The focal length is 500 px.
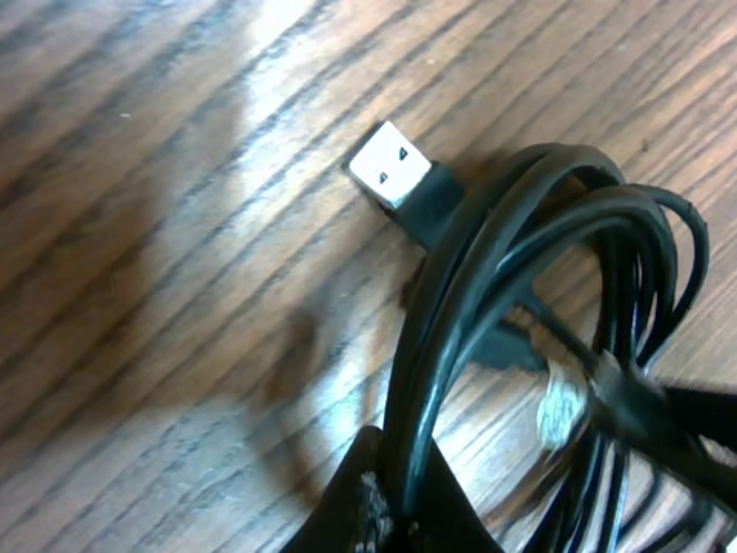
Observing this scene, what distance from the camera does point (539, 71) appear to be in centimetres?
11.0

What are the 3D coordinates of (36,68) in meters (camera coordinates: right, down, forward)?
(-0.046, -0.029, 0.072)

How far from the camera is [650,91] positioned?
5.07 inches

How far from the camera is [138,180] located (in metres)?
0.081

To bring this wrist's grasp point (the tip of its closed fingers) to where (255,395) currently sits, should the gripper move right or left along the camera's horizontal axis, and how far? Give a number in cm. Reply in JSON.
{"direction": "left", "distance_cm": 2.8}

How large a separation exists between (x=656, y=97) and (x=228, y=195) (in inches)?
4.58

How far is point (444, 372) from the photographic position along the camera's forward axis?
78mm

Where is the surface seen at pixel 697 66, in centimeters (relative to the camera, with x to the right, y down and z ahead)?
(9.4, -6.0, 13.5)

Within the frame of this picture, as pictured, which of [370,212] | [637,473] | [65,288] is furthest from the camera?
[637,473]

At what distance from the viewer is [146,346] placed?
0.089 m

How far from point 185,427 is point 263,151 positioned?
5.4 cm

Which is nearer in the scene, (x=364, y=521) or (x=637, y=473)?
(x=364, y=521)

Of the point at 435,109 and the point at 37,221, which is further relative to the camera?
the point at 435,109

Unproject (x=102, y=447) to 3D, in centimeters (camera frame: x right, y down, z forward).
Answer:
(-4.7, 3.0, 9.1)

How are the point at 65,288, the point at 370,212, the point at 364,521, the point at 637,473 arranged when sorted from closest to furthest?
the point at 364,521 < the point at 65,288 < the point at 370,212 < the point at 637,473

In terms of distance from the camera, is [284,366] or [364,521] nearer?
[364,521]

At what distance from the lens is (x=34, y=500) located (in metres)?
0.089

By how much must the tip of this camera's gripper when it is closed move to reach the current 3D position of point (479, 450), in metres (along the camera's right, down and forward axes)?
(0.026, 0.016, 0.045)

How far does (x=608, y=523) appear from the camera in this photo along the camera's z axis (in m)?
0.160

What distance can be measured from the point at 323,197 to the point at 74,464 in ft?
0.211

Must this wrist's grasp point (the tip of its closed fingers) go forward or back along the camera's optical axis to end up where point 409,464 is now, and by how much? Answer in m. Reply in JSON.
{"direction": "back", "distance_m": 0.020}

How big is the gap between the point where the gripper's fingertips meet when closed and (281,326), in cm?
3.4

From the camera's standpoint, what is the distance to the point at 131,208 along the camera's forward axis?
82 mm

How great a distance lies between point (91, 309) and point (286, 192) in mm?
37

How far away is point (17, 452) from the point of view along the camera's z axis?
8.5cm

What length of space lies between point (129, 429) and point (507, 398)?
95mm

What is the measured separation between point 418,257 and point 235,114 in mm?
48
